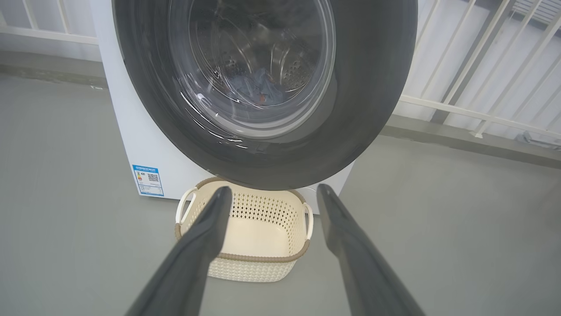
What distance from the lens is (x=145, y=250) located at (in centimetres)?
50.2

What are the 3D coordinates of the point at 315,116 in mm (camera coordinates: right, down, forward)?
(56, -60, 341)

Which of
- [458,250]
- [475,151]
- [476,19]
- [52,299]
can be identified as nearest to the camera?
[52,299]

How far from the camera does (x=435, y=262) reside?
621 mm

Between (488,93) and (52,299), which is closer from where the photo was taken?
(52,299)

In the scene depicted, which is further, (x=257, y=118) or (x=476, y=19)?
(x=476, y=19)

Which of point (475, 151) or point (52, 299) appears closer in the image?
point (52, 299)

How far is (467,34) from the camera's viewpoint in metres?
1.176

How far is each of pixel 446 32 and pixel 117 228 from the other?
68.39 inches

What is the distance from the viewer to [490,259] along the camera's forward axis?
0.661 meters

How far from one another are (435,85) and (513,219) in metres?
0.862

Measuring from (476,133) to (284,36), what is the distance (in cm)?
172.7

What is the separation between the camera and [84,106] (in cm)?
96.0

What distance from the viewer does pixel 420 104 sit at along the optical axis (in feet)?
4.505

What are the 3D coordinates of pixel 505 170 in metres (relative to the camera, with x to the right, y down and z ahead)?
(1.404, 0.095, 1.272)

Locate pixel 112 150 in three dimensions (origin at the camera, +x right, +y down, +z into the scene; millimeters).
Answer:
(-613, -14, 765)

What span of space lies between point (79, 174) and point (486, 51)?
2053mm

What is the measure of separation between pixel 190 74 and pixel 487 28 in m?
1.623

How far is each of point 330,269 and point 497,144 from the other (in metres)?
1.692

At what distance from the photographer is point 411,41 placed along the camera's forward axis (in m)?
0.243

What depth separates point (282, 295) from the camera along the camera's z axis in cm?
47.7

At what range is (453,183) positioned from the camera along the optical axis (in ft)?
3.344

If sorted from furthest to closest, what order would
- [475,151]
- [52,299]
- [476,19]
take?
[475,151] → [476,19] → [52,299]
